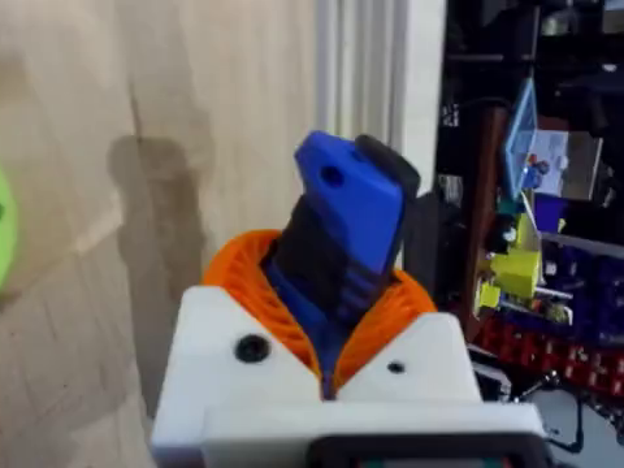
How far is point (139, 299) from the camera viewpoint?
24.4 cm

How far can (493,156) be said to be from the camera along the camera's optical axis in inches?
48.40

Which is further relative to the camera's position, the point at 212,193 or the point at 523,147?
the point at 523,147

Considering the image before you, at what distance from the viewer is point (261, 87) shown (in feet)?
0.957

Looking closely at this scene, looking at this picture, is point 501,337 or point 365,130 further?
point 501,337

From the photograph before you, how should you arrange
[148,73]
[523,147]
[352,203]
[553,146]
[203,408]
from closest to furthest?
[203,408] → [352,203] → [148,73] → [523,147] → [553,146]

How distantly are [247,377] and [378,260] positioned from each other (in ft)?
0.203

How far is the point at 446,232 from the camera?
3324 mm

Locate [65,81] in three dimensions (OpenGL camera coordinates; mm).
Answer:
(-100, 62, -193)

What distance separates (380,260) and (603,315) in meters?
3.786

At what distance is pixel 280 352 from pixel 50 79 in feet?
0.469

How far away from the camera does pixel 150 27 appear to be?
220 mm

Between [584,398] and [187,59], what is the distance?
2385 millimetres

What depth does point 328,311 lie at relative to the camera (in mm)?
171

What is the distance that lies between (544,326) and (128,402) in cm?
386.5

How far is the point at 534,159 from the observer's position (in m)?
1.540

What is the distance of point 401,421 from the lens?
108 millimetres

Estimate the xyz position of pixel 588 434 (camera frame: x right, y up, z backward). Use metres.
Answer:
(1.307, -0.952, -2.242)

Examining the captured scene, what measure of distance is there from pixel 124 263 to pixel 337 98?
0.635ft

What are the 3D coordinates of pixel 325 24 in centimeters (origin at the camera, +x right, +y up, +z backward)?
(0.9, 14.5, -32.6)

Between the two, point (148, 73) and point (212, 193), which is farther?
point (212, 193)

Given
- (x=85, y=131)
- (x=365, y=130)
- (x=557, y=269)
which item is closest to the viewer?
(x=85, y=131)

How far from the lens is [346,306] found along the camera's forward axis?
0.556 ft
